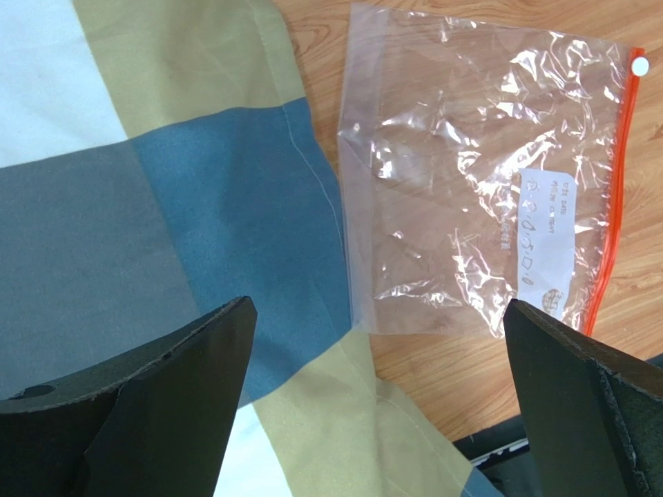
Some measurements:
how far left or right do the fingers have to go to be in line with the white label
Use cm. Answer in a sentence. That's 14.6 cm right.
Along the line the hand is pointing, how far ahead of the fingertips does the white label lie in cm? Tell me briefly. Around 20.6 cm to go.
